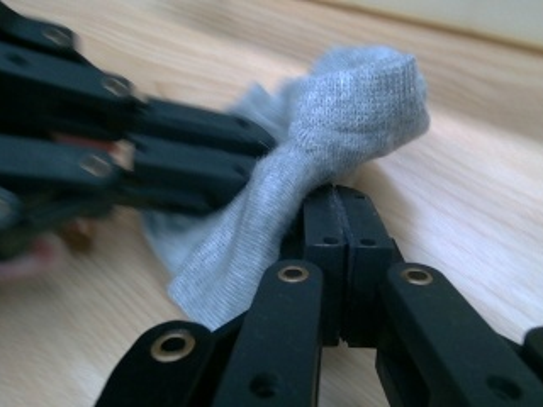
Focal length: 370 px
Give the 3D distance separating the point at (167, 258) and the point at (533, 246). Round it.
about 11 cm
Measure how much further back the point at (503, 204) is relative to the point at (338, 221). Round it.
about 3 cm
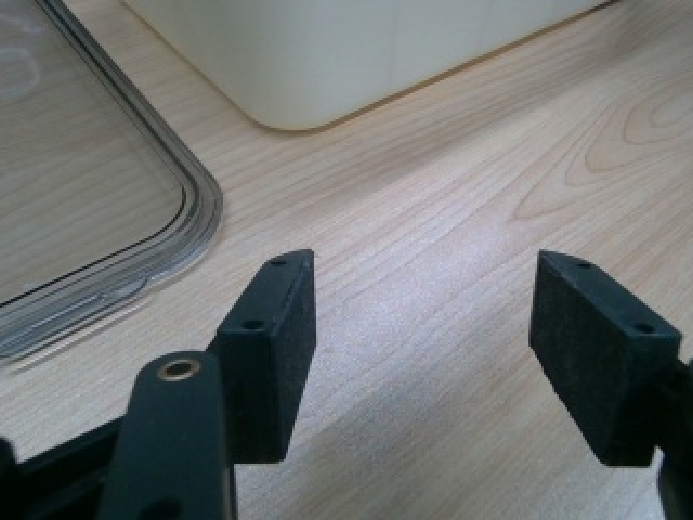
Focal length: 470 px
Give the 3D distance separating the point at (239, 425) and the point at (360, 148). Round it.
about 14 cm
Measure how much further back the point at (360, 148) is relative to the point at (152, 349). Round it.
about 6 cm
